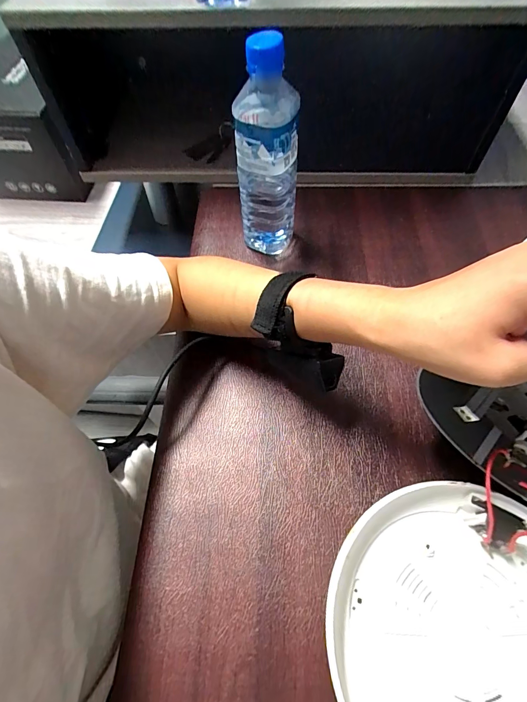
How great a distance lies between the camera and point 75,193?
0.67 metres

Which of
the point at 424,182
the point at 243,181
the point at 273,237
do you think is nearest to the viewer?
the point at 243,181

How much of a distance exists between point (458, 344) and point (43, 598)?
295 millimetres

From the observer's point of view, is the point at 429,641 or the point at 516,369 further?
the point at 429,641

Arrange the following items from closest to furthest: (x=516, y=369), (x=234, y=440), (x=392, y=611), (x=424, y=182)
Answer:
(x=516, y=369) → (x=392, y=611) → (x=234, y=440) → (x=424, y=182)

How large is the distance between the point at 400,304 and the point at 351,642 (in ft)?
0.82

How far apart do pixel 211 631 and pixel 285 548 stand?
0.08 m

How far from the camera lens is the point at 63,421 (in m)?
0.26

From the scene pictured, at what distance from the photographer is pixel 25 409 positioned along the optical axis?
0.22m

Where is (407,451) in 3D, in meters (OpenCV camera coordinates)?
(0.139, 0.097, 0.334)

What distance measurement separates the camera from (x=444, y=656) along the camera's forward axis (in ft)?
0.82

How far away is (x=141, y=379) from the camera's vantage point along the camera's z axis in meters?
0.50

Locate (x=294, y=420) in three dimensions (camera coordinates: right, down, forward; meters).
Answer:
(0.031, 0.070, 0.353)

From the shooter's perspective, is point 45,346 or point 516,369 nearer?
point 516,369

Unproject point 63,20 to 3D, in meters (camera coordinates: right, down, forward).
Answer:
(-0.220, -0.364, 0.381)

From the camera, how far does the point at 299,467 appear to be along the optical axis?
12.93 inches

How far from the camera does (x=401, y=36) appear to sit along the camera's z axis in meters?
0.36

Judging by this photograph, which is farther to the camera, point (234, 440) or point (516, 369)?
point (234, 440)

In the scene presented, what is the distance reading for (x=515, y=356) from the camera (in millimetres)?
172

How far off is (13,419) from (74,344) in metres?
0.07

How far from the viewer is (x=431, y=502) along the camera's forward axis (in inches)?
11.75

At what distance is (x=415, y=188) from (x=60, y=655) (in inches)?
25.74

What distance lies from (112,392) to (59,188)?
17.38 inches
